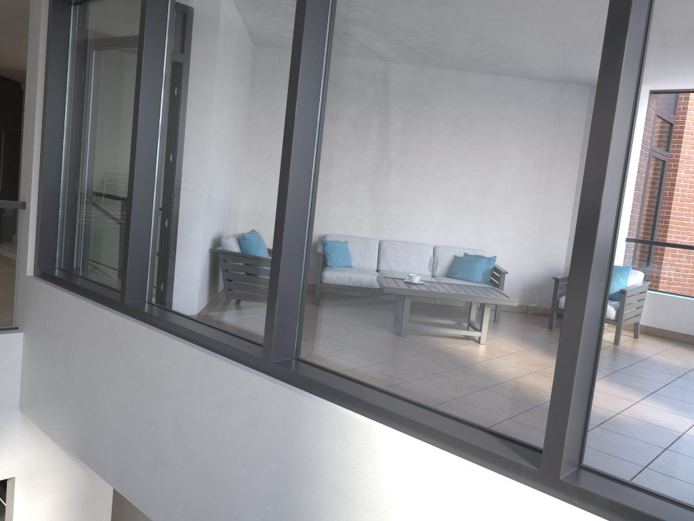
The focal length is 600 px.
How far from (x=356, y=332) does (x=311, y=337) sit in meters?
0.25

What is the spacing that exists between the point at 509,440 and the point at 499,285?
49cm

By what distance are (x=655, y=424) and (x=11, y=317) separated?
13.4 feet

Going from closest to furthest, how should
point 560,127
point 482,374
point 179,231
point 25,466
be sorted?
point 560,127
point 482,374
point 179,231
point 25,466

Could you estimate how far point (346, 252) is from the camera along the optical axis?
7.78 ft

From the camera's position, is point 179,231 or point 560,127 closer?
point 560,127

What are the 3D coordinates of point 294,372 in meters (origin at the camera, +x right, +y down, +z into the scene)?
(-0.21, 0.44, 2.39)

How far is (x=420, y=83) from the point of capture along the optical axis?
2.13m

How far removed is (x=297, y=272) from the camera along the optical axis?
8.27 feet

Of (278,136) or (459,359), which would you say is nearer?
(459,359)

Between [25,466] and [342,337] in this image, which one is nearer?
[342,337]

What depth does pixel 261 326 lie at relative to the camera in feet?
8.92

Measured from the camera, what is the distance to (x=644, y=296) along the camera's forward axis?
1.64m

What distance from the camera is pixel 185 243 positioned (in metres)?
3.13

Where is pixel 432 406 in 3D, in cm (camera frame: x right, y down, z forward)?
(30, 51, 210)

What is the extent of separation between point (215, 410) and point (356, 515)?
867mm

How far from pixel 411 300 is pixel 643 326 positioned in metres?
0.78

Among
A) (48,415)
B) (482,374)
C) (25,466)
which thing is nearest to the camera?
(482,374)

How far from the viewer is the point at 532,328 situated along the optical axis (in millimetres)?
1854

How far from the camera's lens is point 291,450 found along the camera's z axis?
234 cm

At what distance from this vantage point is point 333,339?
242 centimetres

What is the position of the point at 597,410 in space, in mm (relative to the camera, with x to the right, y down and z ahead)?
(718, 428, 1723)

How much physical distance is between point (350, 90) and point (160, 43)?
1.43 m
